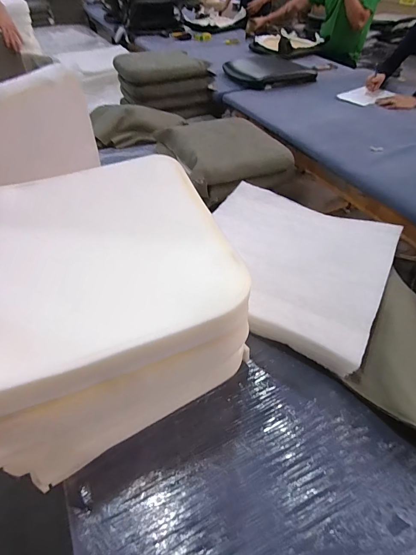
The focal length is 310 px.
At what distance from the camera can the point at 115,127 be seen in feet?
4.820

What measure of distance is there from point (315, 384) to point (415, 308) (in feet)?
1.078

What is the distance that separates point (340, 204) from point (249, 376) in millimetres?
1819

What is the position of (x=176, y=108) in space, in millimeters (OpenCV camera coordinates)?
(-179, -958, 1752)

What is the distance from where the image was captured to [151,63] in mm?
1583

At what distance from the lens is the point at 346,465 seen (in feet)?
1.919

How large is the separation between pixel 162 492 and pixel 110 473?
0.110m

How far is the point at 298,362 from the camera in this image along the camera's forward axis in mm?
732

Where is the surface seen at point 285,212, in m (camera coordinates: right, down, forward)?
(0.261, -0.219, 1.035)

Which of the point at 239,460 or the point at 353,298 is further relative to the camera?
the point at 353,298

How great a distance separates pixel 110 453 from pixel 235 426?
25.5 cm

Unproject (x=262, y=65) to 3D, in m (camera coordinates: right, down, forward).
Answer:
(0.353, -1.382, 2.011)

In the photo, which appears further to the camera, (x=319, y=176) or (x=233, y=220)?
(x=319, y=176)

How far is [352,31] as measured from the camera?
208.2 cm

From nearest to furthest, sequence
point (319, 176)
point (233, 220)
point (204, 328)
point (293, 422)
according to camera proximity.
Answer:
point (204, 328), point (293, 422), point (233, 220), point (319, 176)

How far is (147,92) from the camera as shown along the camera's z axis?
5.545ft

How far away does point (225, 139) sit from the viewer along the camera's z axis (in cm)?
119.3

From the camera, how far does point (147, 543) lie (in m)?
0.514

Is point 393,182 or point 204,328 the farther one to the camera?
point 393,182

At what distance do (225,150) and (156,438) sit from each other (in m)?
0.965

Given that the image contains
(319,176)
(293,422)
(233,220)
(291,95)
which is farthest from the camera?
(291,95)

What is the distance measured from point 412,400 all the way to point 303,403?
20.8 cm

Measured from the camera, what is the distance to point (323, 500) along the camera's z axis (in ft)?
1.814
